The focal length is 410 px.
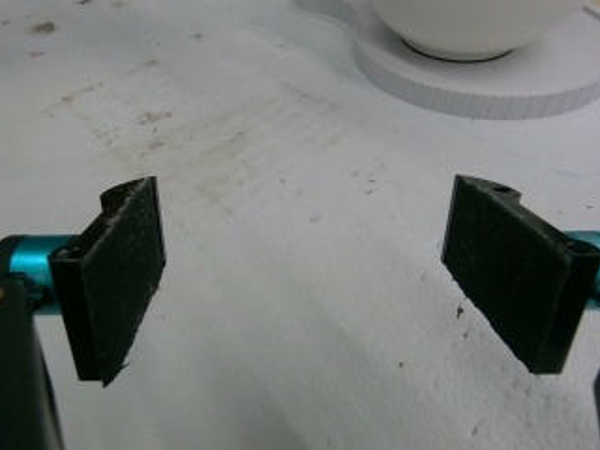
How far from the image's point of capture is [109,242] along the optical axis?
7.9 cm

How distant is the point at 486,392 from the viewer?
0.460ft

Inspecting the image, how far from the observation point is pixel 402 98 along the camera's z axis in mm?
257

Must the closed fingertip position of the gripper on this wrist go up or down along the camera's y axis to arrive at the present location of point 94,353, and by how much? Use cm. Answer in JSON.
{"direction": "down", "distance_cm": 1.8}

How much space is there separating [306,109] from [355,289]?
5.22 inches

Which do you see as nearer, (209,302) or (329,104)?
(209,302)

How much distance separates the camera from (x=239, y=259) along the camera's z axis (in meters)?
0.179

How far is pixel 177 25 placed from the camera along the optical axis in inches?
13.81

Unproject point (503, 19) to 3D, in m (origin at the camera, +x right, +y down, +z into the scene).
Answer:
(0.106, -0.107, 0.219)

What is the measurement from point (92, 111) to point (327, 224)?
0.605ft

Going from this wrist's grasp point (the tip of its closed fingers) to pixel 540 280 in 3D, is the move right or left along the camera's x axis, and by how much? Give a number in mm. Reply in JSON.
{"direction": "right", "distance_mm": 45}

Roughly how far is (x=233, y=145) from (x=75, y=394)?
14.8cm

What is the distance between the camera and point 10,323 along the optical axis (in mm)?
59

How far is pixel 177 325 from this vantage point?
158 mm

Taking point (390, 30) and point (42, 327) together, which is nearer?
point (42, 327)

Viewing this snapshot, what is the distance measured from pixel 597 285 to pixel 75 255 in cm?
9.8

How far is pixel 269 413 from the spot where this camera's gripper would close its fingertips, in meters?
0.063

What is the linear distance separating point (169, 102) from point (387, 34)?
0.518 ft

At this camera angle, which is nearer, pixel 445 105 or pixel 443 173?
pixel 443 173

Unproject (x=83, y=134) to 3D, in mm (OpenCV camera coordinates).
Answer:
(-137, -57, 247)

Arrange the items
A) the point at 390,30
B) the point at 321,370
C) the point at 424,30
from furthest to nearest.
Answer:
1. the point at 390,30
2. the point at 424,30
3. the point at 321,370

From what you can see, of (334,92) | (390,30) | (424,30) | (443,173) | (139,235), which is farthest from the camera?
(390,30)

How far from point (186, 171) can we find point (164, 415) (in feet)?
0.418

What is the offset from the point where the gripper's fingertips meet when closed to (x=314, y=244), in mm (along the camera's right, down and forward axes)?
(5, 2, 71)

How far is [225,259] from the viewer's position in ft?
0.589

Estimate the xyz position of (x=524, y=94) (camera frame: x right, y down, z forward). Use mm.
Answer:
(124, -72, 234)

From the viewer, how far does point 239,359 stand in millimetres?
149
